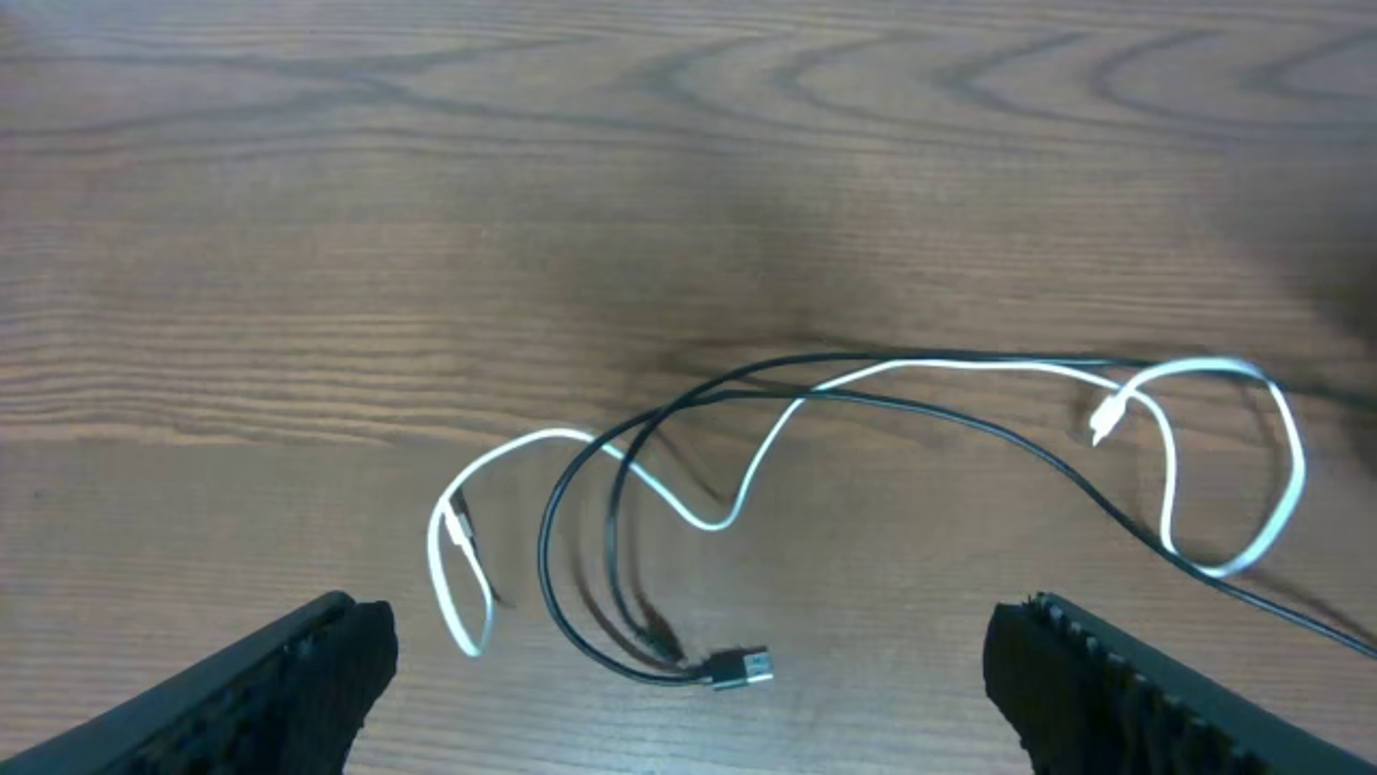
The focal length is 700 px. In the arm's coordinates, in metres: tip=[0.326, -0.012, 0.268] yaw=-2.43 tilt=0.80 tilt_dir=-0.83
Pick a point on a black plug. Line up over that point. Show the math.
Black plug: pixel (741, 668)
Going straight down, the gripper lands at: (702, 640)
Gap right in the image ~ 0.019 m
Gap up in the image ~ -0.013 m
Image right, in the arm's axes = (cos(yaw), sin(yaw)) = (cos(-2.43), sin(-2.43)) = (-0.757, -0.653)
Image up, in the arm's axes = (-sin(yaw), cos(yaw)) = (0.653, -0.757)
Move = gap right * image right + gap up * image up = 0.019 * (-0.757, -0.653) + (-0.013) * (0.653, -0.757) = (-0.023, -0.003) m
Target = tip + move = (0.326, -0.012) + (-0.023, -0.003) = (0.303, -0.015) m
Distance to move = sqrt((-0.023)**2 + (-0.003)**2) = 0.023 m
Lined up before the move (within 0.02 m)? 0.023 >= 0.02, so no
